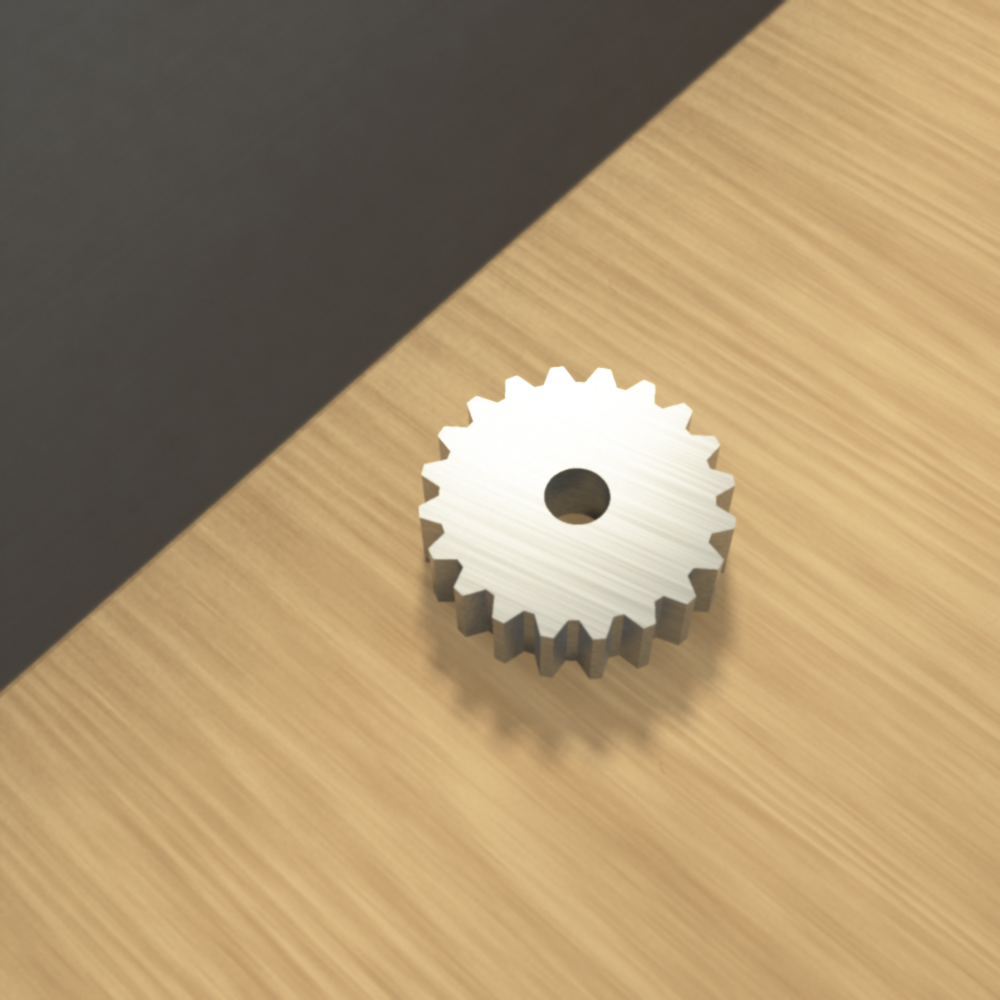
the gear at pixel (557, 564) depth (from camera) ... 9.8 inches
true width of the gear at pixel (557, 564) ... 2.1 inches
